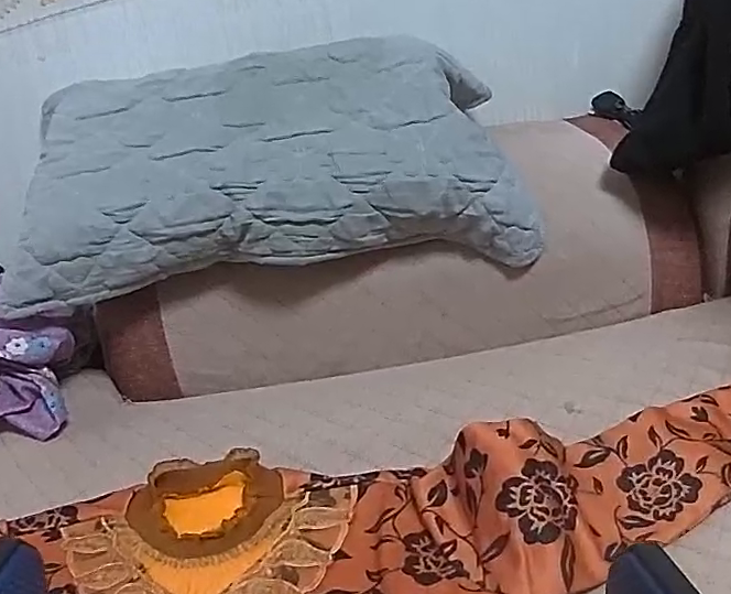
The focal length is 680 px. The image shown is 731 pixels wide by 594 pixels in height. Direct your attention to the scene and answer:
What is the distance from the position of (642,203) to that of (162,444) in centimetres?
66.8

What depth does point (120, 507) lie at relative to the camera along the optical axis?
0.562 meters

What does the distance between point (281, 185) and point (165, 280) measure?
18.6cm

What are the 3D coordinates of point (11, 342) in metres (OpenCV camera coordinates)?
(-0.402, 0.047, 0.695)

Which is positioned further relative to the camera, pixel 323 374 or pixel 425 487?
pixel 323 374

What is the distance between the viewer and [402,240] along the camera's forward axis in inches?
30.33

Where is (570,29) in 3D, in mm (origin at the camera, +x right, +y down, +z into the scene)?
(338, -438, 1012)

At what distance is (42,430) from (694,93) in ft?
2.920

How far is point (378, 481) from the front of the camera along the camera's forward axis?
566 millimetres

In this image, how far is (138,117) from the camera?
832 millimetres

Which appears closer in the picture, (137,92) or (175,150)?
(175,150)

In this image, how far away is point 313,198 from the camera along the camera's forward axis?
72.3 cm

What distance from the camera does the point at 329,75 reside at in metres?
0.852

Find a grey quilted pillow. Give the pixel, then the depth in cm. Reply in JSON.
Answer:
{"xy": [264, 160], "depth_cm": 74.5}

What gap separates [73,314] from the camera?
81.9 centimetres

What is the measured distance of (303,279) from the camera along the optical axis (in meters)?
0.786

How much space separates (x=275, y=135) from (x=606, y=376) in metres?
0.467

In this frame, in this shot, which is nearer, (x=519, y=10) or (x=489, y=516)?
(x=489, y=516)
